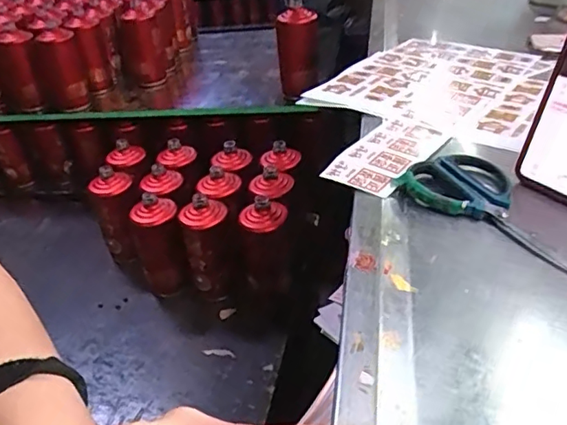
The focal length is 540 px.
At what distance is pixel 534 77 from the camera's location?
29.17 inches

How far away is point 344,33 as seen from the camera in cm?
151.6

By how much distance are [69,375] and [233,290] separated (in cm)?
62.3

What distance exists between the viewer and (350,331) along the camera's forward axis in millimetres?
361

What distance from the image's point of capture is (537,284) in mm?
397

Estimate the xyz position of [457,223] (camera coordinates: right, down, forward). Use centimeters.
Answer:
(14.3, 0.9, 45.8)

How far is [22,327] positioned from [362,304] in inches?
8.60

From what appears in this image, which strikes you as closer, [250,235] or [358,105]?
[358,105]

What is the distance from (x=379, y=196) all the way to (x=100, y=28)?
3.568ft

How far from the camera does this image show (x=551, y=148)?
18.94 inches

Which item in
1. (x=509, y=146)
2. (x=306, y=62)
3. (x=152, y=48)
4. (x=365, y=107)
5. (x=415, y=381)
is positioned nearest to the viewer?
(x=415, y=381)

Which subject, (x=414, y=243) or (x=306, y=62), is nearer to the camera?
(x=414, y=243)

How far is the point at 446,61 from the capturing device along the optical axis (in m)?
0.786

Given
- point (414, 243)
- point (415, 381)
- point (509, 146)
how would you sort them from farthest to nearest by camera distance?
1. point (509, 146)
2. point (414, 243)
3. point (415, 381)

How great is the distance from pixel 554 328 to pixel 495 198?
0.463 ft

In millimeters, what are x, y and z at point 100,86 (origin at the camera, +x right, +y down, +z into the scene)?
(-449, -309, 1314)

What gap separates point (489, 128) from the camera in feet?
2.000

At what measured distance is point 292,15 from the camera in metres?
1.090

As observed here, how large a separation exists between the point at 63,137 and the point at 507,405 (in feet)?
4.147

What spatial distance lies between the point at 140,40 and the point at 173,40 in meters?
0.165

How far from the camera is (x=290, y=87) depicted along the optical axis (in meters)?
1.174

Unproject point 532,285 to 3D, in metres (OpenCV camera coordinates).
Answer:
(0.174, 0.051, 0.395)

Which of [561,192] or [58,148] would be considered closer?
[561,192]
